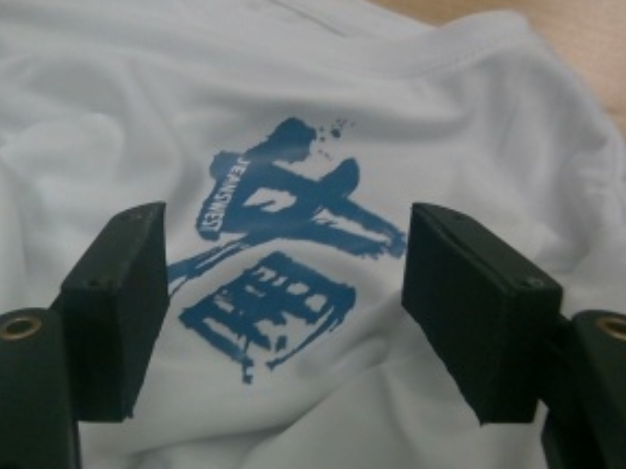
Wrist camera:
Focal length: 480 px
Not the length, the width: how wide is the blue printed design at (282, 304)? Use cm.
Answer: Looks like 2.8 cm.
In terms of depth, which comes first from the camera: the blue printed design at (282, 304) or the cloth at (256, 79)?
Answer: The closer one is the blue printed design.
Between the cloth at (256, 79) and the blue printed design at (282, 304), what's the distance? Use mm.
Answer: 90 mm or so.
